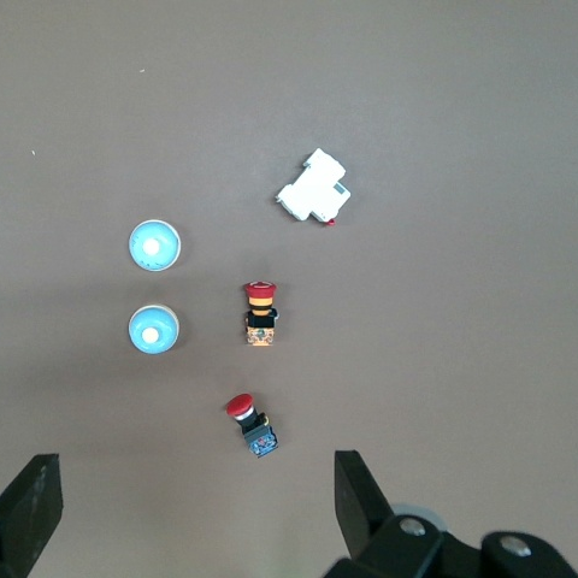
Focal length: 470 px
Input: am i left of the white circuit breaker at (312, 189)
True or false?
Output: true
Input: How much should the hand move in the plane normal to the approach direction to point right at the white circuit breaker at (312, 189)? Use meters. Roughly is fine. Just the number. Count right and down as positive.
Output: [0.11, -0.13]
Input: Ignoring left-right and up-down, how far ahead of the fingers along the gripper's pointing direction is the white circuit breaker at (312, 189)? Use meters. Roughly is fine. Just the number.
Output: 0.40
